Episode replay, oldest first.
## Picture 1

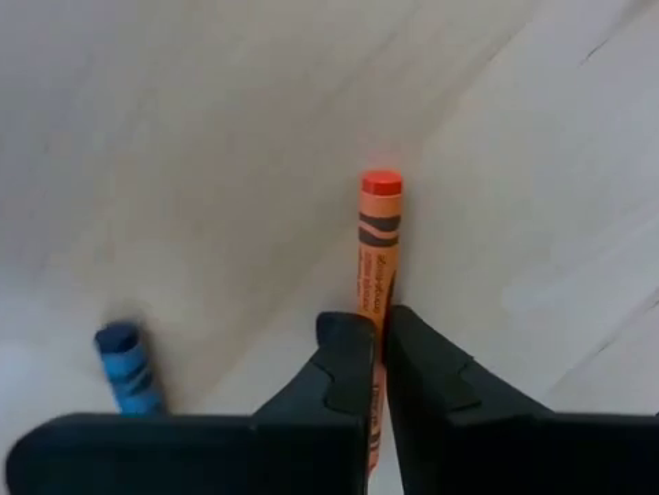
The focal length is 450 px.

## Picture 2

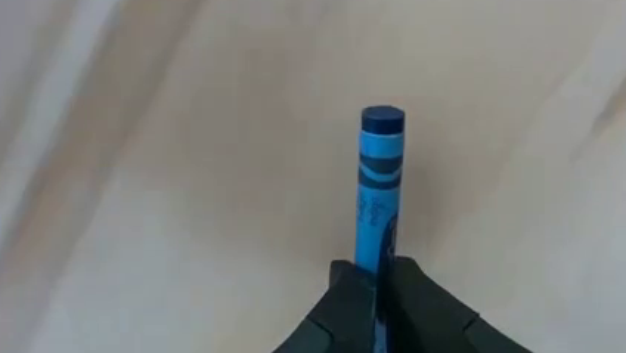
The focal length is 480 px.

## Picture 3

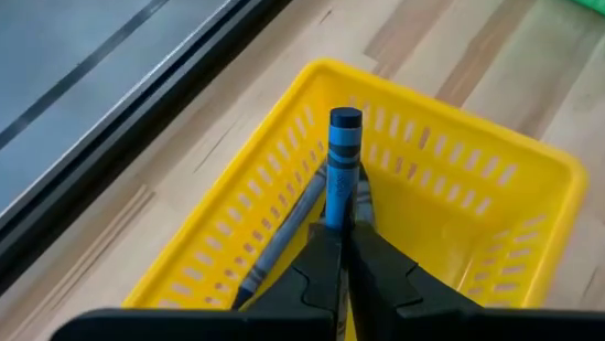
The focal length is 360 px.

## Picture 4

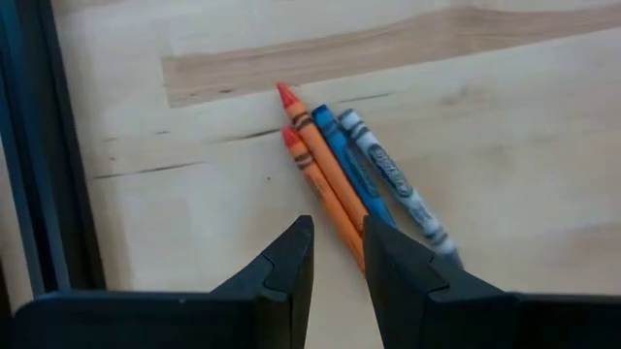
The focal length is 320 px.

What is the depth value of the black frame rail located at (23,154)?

~14.0 cm

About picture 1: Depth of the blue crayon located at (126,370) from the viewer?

~8.9 cm

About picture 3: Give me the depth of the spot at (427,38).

~22.5 cm

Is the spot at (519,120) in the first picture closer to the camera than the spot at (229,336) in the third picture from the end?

yep

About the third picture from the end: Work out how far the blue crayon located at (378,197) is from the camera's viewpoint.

~9.1 cm

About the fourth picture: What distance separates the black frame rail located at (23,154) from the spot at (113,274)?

~6.8 cm

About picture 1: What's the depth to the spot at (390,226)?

~8.8 cm

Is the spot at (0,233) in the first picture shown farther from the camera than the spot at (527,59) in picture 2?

nope

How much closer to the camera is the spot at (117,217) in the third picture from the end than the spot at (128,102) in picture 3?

11.2 cm

